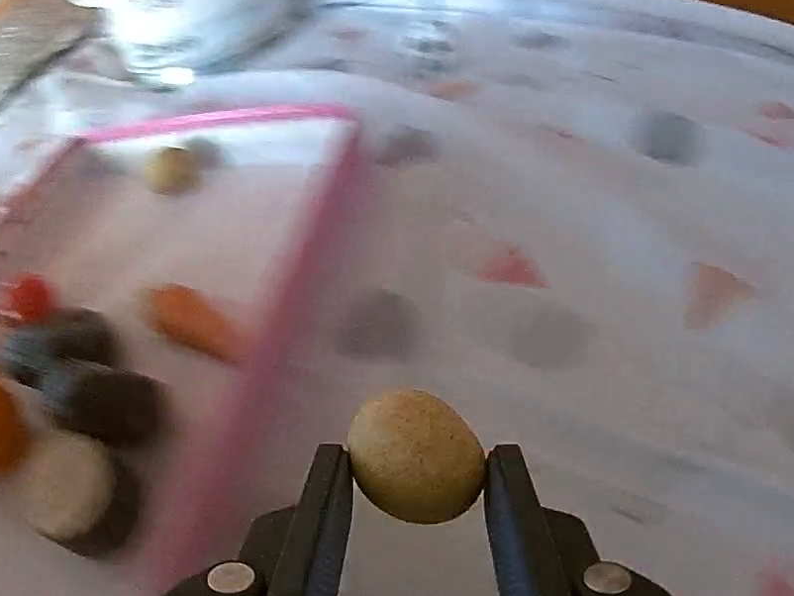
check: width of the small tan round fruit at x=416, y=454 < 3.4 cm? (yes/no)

yes

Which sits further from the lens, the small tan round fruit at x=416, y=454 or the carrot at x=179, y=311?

the carrot

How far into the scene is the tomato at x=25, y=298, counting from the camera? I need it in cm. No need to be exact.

23 cm

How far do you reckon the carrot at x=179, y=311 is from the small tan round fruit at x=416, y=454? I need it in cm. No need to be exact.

14 cm

